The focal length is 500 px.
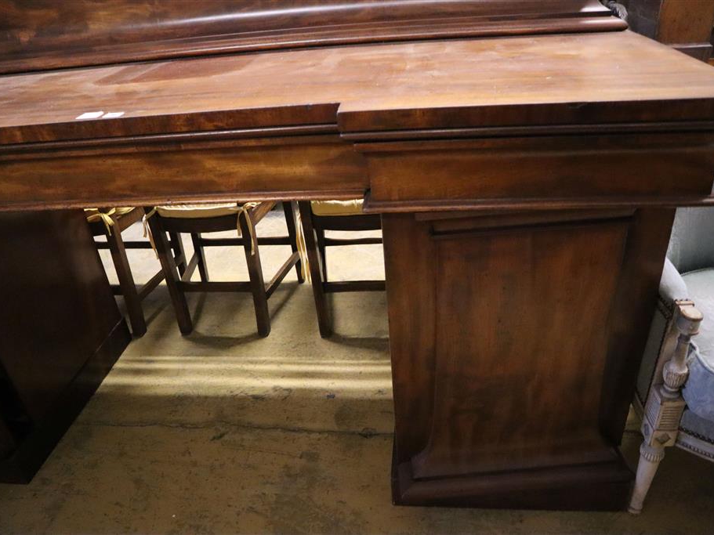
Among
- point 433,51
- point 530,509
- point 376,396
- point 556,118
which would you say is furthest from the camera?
point 376,396

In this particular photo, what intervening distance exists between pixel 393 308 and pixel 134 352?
5.04ft

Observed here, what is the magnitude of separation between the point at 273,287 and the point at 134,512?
1067 millimetres

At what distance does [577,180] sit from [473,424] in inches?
28.0

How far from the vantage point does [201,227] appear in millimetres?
2012

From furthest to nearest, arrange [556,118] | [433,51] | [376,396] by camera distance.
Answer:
[376,396] > [433,51] > [556,118]

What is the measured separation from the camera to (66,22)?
1.43m

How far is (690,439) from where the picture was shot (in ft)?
3.83

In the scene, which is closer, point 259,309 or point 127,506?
point 127,506

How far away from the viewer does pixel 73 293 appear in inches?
74.1

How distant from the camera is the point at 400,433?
1.32 m

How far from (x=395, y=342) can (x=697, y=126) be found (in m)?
0.70

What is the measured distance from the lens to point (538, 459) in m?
1.33

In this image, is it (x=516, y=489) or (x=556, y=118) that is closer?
(x=556, y=118)

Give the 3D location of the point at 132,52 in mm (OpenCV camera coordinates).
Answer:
(-607, -582, 1366)

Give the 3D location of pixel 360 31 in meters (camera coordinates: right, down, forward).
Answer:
(0.01, -0.62, 1.33)

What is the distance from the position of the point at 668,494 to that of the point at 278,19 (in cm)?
170

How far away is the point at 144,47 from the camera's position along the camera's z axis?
54.5 inches

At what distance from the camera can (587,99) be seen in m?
0.74

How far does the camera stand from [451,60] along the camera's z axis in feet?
3.48

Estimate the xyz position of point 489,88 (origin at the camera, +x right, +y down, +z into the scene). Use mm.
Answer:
(222, -301, 842)

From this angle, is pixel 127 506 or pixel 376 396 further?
pixel 376 396

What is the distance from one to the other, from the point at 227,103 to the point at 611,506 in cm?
139
